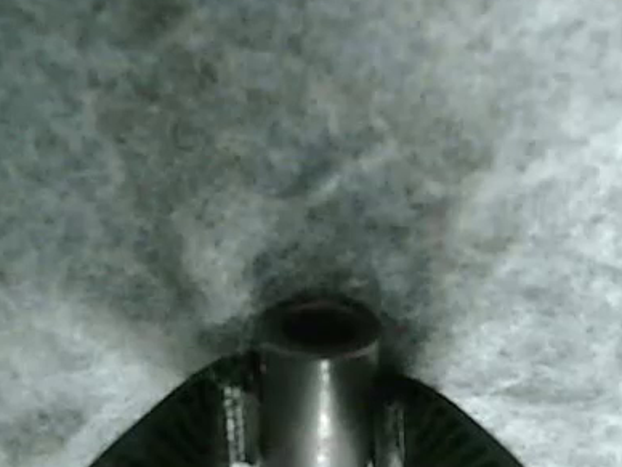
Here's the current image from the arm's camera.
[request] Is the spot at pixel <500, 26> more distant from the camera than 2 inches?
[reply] Yes.
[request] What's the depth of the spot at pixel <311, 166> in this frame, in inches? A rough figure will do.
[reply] 5 inches.
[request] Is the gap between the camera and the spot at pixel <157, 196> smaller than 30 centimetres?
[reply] Yes.
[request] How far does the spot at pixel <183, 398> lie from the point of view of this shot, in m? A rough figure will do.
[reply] 0.11 metres.
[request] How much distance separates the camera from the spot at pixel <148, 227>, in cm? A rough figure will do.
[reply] 13 centimetres.
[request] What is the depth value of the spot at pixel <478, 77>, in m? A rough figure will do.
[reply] 0.12 metres.
